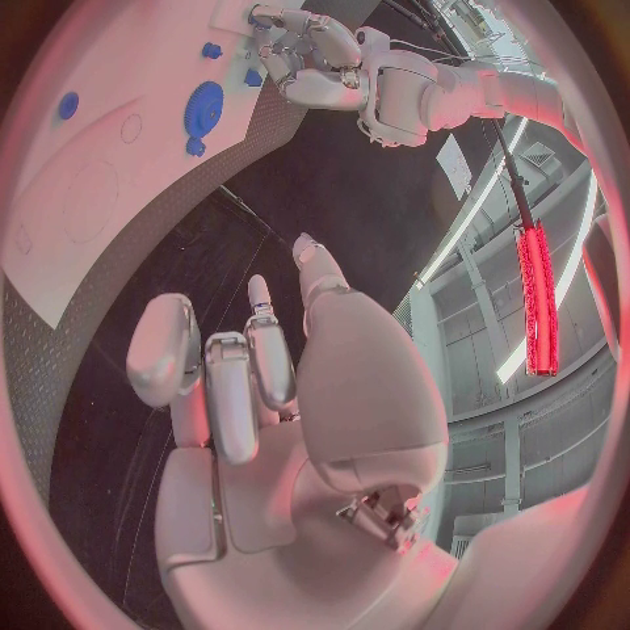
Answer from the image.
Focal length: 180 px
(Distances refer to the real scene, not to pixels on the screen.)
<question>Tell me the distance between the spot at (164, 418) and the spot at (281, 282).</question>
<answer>70.8 centimeters</answer>
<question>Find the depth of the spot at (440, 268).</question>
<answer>249.3 centimeters</answer>
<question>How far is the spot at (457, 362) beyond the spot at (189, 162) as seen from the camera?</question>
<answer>197.1 centimeters</answer>
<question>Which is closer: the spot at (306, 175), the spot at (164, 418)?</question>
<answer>The spot at (164, 418)</answer>
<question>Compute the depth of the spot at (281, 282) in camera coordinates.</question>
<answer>87.4 centimeters</answer>
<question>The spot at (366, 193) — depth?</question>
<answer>85.8 centimeters</answer>
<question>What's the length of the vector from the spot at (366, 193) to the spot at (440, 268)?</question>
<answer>252.1 centimeters</answer>
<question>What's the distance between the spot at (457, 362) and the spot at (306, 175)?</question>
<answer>293.4 centimeters</answer>
